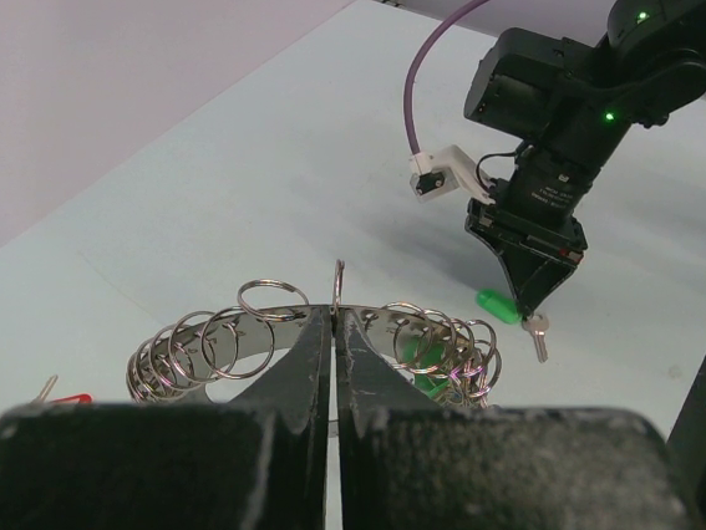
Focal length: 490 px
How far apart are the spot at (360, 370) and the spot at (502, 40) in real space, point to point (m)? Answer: 0.326
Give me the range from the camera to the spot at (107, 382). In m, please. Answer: 0.473
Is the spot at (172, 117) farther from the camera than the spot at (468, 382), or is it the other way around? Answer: spot at (172, 117)
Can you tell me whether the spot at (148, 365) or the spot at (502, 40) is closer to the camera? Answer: spot at (148, 365)
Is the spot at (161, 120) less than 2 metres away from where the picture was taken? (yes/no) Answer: yes
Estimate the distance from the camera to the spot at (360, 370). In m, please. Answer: 0.097
